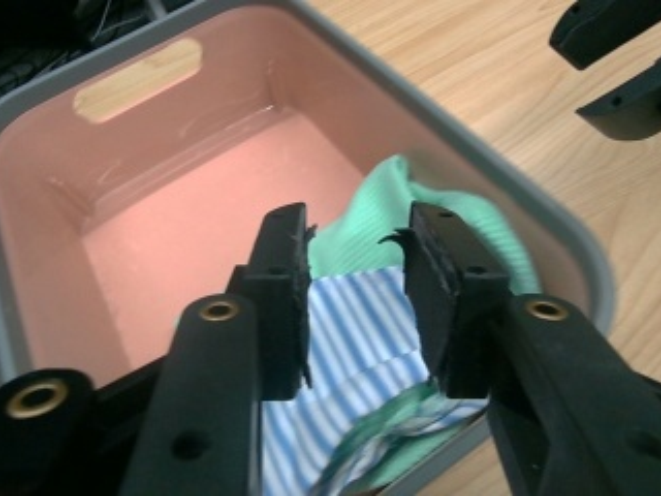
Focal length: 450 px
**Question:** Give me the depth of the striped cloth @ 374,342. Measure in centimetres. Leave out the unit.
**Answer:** 20.1

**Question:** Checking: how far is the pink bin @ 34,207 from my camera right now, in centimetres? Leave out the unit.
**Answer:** 25.0

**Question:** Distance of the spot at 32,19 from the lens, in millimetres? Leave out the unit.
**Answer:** 1442

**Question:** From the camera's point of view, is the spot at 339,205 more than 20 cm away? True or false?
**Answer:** True.

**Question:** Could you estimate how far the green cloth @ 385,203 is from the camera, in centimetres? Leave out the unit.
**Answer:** 21.1

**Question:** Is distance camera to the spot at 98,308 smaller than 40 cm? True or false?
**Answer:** True.

